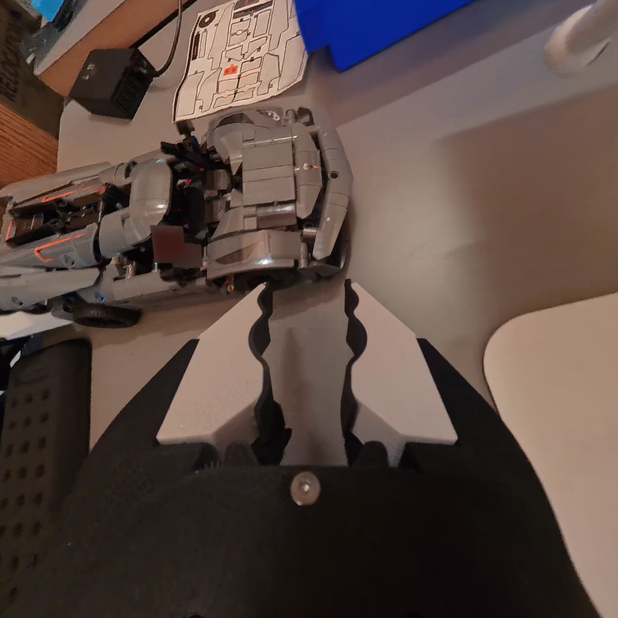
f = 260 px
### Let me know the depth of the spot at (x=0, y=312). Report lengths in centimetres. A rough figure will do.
23 cm

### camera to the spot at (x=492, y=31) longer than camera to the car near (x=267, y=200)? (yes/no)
yes

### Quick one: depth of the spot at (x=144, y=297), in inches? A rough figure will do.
7 in

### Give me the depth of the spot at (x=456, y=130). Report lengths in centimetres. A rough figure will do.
17 cm

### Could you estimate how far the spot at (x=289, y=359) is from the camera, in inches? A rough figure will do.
7 in

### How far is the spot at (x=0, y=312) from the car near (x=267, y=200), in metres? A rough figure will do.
0.26 m

